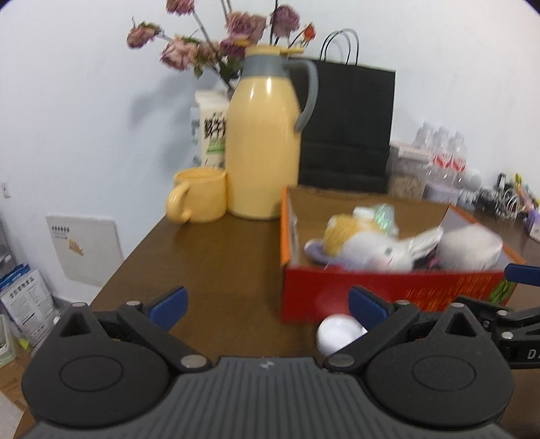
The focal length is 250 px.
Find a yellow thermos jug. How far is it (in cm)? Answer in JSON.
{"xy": [265, 121], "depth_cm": 38.6}
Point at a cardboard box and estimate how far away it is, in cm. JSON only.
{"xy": [316, 291], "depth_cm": 20.9}
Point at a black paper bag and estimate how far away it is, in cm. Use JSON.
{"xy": [346, 136], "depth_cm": 52.8}
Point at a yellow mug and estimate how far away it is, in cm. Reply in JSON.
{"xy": [197, 199], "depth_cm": 41.4}
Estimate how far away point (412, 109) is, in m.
0.577
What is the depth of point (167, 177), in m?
0.703
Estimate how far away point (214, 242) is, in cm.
37.4
